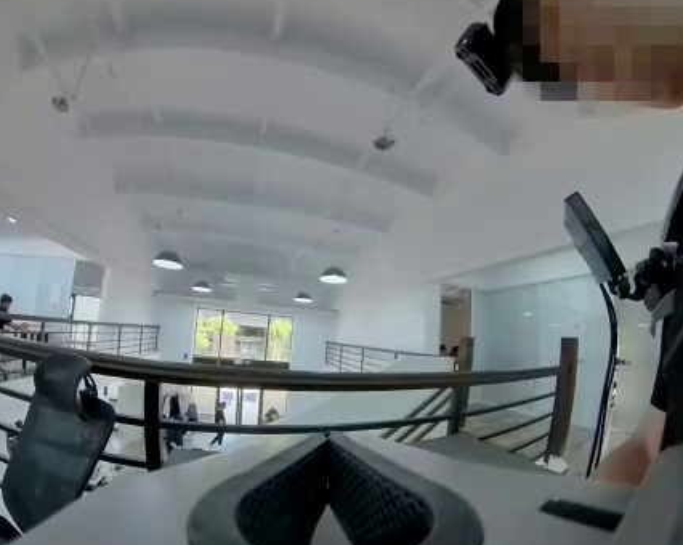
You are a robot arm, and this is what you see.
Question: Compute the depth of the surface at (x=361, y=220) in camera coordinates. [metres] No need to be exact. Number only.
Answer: 5.50

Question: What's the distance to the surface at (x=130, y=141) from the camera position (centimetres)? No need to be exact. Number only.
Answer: 300

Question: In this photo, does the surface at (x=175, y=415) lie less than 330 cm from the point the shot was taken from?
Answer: No

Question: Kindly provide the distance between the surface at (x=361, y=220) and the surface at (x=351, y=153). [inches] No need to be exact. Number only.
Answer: 73

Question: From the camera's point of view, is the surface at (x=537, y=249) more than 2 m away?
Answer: Yes

